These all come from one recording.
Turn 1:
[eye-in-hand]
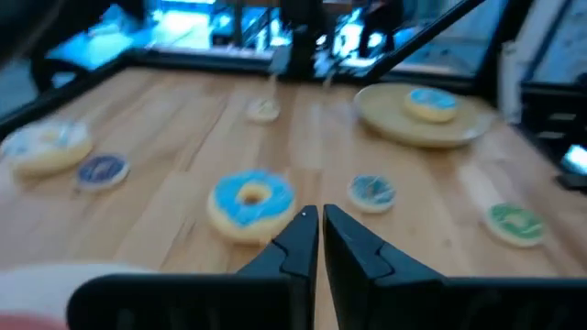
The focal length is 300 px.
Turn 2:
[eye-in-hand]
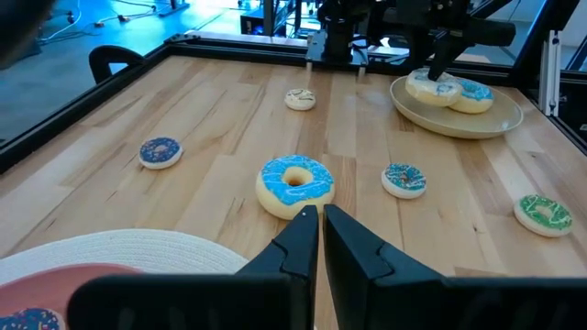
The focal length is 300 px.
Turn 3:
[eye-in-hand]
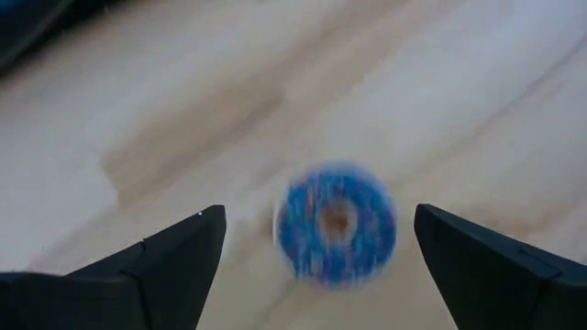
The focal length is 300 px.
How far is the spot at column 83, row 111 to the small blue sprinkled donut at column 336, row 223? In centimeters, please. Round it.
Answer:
About 11 cm
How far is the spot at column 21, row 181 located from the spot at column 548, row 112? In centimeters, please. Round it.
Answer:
About 21 cm
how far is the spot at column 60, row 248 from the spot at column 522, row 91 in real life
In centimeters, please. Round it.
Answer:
About 19 cm
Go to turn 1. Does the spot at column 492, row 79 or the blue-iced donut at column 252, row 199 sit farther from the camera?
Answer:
The spot at column 492, row 79
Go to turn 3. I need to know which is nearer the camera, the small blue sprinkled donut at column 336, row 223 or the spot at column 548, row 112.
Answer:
The small blue sprinkled donut at column 336, row 223
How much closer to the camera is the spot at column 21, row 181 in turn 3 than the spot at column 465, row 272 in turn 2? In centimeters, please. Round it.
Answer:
15 cm
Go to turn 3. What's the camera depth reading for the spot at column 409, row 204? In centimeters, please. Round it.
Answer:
About 11 cm
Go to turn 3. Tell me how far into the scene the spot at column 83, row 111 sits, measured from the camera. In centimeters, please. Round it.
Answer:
About 12 cm
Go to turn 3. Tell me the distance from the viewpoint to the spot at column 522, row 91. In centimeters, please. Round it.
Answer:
About 12 cm
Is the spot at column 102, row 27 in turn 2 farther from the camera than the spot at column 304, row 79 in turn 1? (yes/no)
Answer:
Yes
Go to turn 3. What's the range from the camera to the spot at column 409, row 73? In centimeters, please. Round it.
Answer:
About 12 cm
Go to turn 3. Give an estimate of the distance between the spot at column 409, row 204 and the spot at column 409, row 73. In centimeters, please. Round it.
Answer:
About 5 cm
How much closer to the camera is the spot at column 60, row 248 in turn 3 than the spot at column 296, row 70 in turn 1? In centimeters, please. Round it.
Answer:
48 cm
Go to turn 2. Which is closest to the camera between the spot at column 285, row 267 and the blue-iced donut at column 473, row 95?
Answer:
The spot at column 285, row 267
